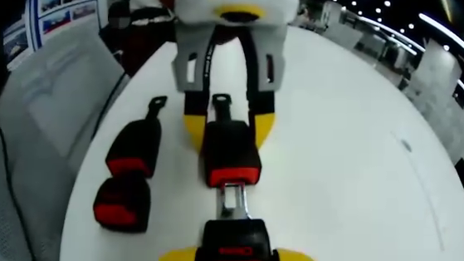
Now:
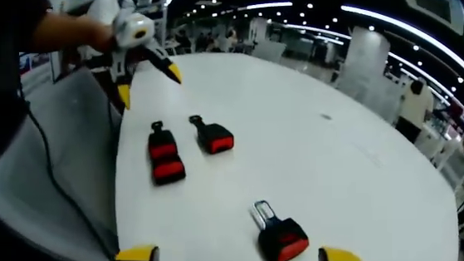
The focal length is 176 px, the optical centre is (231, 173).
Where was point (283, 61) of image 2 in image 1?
[356, 53]
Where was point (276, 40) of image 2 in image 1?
[350, 28]
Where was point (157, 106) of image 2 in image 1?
hidden
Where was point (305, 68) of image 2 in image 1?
[374, 66]
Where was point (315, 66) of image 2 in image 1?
[385, 67]
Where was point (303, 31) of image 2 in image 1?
[377, 28]
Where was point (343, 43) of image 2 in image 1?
[416, 53]
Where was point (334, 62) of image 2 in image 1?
[404, 70]
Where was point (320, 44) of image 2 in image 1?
[392, 46]
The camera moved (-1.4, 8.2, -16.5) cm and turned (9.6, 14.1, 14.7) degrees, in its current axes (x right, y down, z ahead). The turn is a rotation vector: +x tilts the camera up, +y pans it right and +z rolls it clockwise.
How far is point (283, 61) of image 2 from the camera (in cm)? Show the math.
Same point in image 1: (356, 53)
Lens distortion: too large to triangulate
Depth by eye ≈ 443.8 cm
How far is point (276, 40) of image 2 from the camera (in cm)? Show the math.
Same point in image 1: (350, 28)
Lens distortion: too large to triangulate
Depth by eye ≈ 428.5 cm
